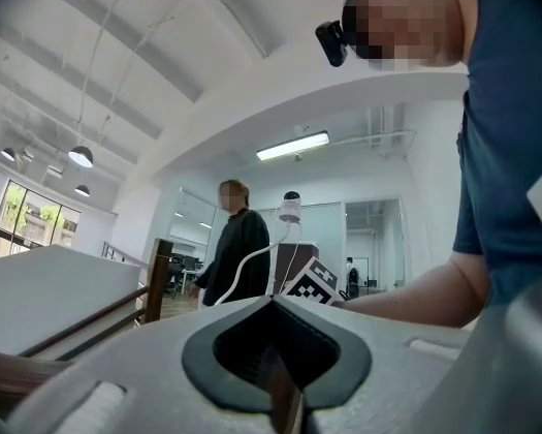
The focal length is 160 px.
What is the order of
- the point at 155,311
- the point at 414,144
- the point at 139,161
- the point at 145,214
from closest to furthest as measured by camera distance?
the point at 155,311, the point at 414,144, the point at 145,214, the point at 139,161

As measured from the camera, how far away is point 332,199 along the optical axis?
8.351 feet

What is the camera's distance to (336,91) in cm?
74.8

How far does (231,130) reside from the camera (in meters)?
1.15

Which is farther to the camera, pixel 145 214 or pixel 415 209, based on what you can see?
pixel 145 214

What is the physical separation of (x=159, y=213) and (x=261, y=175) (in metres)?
2.25

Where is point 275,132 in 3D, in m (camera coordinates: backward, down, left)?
(-1.133, -0.657, -0.029)

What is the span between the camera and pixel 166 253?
1317 millimetres

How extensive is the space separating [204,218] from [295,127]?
286.3cm

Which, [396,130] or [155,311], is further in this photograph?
[396,130]

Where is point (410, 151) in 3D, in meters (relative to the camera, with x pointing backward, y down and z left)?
(-1.826, -1.041, -2.159)

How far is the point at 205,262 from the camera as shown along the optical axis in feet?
9.96

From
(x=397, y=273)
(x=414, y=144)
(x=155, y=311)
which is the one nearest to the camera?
(x=155, y=311)

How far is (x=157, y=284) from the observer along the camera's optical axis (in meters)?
1.20

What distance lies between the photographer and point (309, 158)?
3063 mm

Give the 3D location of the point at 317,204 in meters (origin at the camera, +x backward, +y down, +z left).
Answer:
(-2.655, -0.229, -0.812)

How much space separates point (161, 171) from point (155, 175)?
211mm

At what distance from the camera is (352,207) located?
2771mm

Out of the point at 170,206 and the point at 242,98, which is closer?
the point at 242,98

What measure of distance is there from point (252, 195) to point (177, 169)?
6.194 feet

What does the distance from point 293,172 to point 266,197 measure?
774mm

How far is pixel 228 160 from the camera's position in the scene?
339.0 cm

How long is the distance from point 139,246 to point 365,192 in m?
3.76
